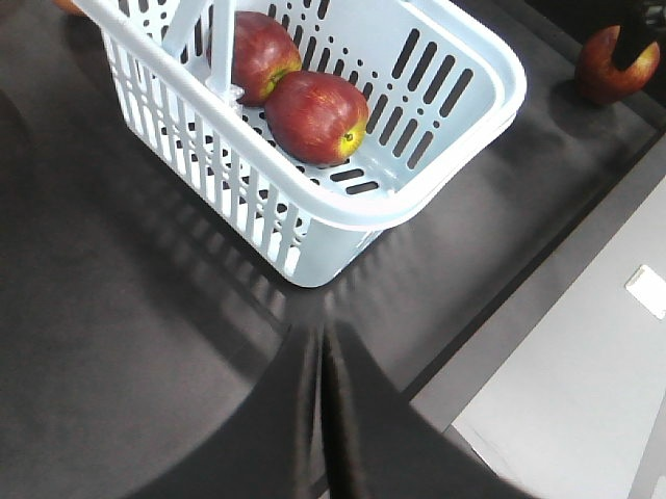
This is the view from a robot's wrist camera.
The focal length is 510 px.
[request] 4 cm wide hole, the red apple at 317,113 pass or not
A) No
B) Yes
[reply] A
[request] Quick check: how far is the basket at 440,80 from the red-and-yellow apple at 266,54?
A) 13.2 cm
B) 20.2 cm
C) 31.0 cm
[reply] A
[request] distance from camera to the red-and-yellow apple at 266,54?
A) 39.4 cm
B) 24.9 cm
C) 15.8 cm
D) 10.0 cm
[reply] A
